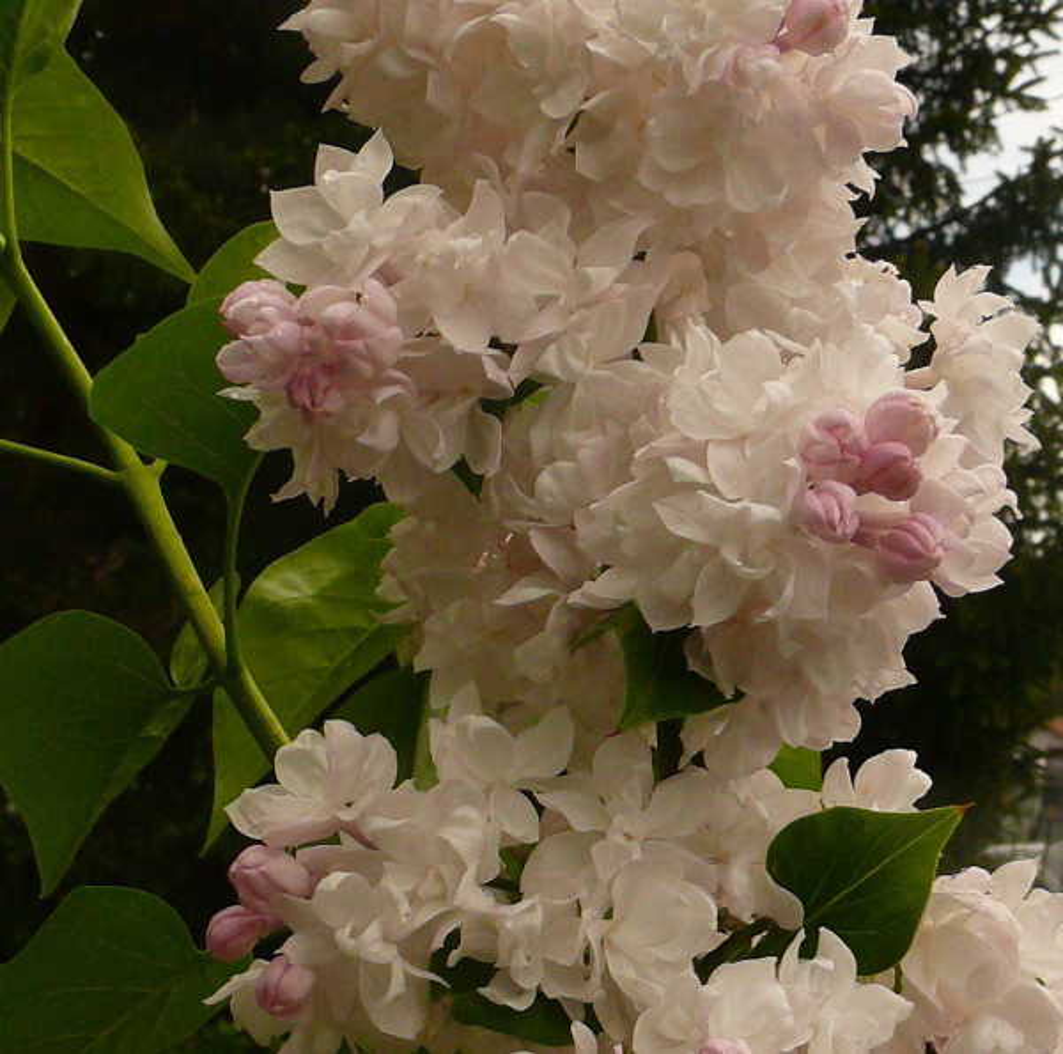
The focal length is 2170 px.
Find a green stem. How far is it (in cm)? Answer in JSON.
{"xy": [231, 565], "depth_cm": 36.0}
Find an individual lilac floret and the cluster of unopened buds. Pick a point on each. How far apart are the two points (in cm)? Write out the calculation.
Individual lilac floret: pixel (318, 787), depth ≈ 30.0 cm
Cluster of unopened buds: pixel (872, 472), depth ≈ 27.3 cm
Difference in the image plane ≈ 8.4 cm
Depth difference = 30.0 - 27.3 = 2.7 cm
Total distance = √(difference in the image plane² + depth difference²) = √(8.4² + 2.7²) = 8.8 cm
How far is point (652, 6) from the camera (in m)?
0.29
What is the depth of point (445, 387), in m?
0.30
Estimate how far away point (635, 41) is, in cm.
30.0
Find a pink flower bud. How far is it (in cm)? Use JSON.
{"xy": [264, 356], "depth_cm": 28.3}
